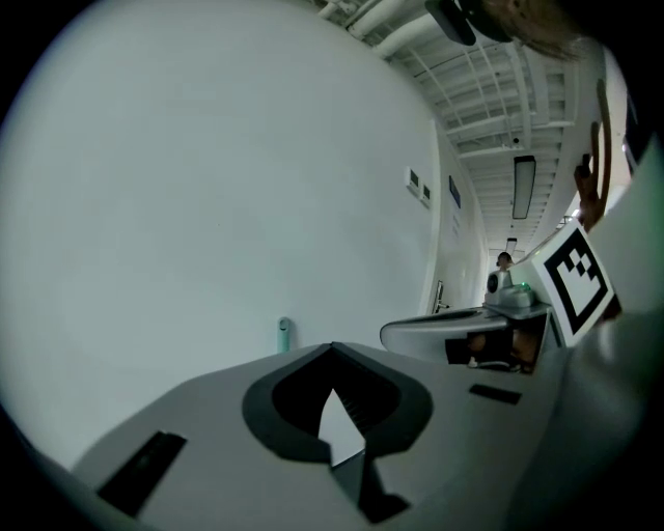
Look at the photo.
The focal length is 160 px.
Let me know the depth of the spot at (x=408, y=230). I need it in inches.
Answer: ~20.4 inches
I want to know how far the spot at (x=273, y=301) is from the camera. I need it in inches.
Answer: ~10.7 inches
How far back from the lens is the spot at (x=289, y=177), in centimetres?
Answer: ~26.7 centimetres
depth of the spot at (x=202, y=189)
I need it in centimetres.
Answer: ~18.5 centimetres
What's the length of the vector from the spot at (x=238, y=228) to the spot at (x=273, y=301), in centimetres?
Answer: ~14.0 centimetres
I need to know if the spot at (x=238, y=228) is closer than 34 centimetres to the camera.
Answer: Yes
